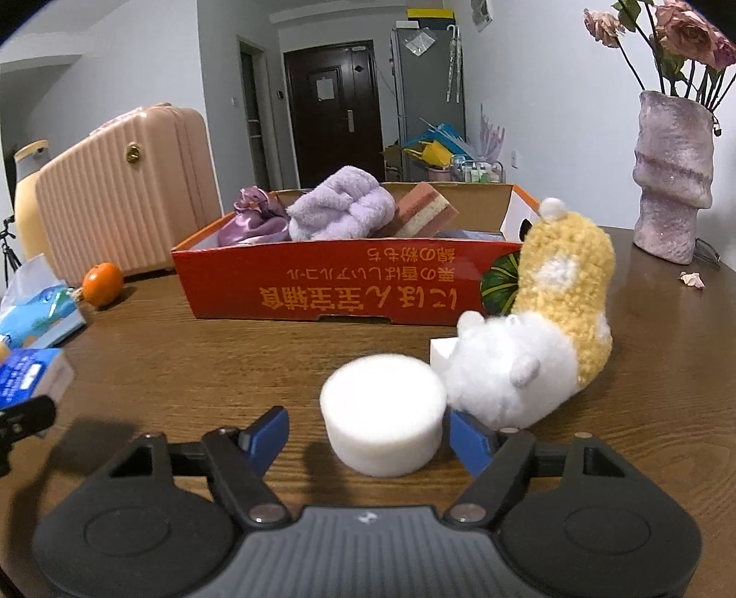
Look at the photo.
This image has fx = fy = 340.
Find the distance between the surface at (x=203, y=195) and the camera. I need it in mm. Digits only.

432

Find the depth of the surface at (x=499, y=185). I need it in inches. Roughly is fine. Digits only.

15

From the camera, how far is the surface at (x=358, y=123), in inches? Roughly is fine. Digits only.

155

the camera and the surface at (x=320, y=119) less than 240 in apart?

Yes.

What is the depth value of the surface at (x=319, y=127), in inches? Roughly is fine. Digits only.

157

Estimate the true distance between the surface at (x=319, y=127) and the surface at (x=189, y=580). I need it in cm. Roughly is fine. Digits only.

486

